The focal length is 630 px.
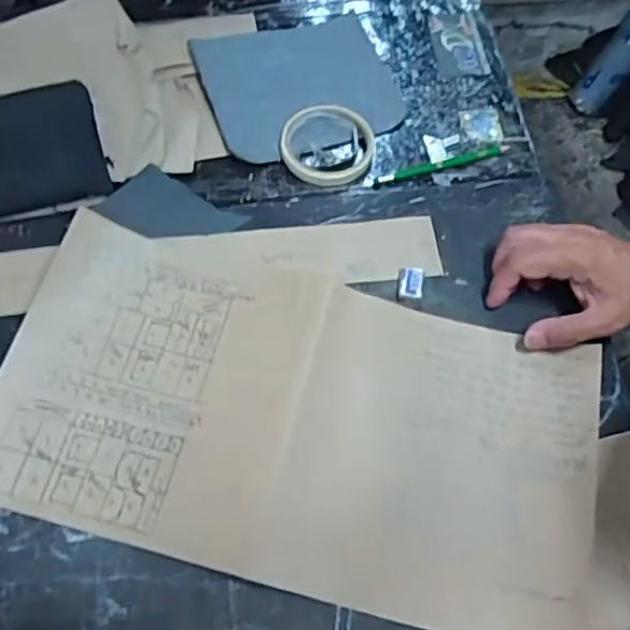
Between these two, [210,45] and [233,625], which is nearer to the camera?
[233,625]

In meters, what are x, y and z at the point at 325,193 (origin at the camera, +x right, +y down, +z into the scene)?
(0.010, -0.113, 0.585)

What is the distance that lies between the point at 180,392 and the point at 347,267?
17.1 centimetres

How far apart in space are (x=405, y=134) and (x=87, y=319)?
35.2cm

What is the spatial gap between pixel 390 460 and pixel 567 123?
1680 millimetres

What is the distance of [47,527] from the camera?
1.427ft

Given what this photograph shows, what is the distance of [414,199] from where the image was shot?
0.56 metres

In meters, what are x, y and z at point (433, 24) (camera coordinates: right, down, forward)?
(0.131, -0.323, 0.698)

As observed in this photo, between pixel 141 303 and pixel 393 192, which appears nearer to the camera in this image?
pixel 141 303

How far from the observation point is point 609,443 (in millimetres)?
470

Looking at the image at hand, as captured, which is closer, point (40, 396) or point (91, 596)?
point (91, 596)

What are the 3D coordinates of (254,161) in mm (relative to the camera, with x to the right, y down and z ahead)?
(-58, -148, 603)

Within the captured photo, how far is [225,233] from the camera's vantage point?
1.773ft

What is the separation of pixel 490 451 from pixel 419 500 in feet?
0.21

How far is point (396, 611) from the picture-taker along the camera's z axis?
41.5cm

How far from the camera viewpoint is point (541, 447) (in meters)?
0.46

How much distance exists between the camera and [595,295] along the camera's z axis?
483mm

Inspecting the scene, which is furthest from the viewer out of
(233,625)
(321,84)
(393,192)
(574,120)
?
(574,120)

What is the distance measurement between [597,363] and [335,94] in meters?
0.36

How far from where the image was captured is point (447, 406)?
1.578ft

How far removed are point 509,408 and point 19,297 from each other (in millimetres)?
395

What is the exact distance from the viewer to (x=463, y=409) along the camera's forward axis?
0.48 m

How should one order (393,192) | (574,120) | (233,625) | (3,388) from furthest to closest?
(574,120) → (393,192) → (3,388) → (233,625)
